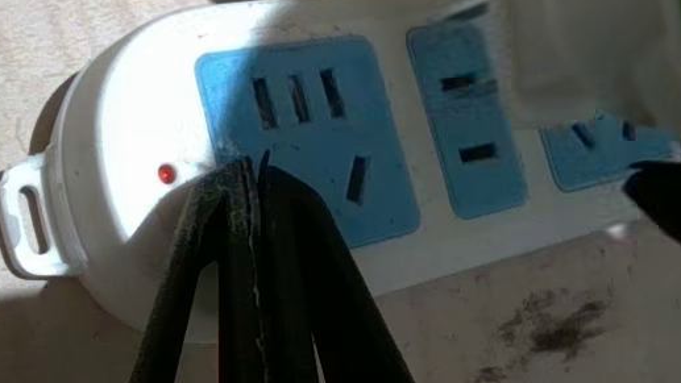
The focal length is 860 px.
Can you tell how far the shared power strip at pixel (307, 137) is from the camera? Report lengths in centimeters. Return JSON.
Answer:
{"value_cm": 13.7}
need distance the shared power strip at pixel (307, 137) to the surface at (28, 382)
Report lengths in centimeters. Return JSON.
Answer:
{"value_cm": 5.9}
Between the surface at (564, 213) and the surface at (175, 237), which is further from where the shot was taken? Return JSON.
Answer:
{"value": "surface at (564, 213)"}
